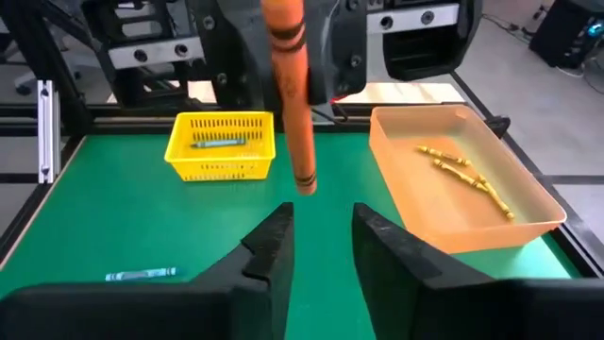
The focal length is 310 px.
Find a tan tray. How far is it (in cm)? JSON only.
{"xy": [451, 213], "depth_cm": 45.1}
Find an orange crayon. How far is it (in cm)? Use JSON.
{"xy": [300, 145], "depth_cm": 9.7}
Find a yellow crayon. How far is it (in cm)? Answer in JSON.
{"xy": [464, 161], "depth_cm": 52.0}
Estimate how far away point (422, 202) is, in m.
0.46
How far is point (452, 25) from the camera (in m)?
0.15
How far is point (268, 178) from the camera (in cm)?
48.3
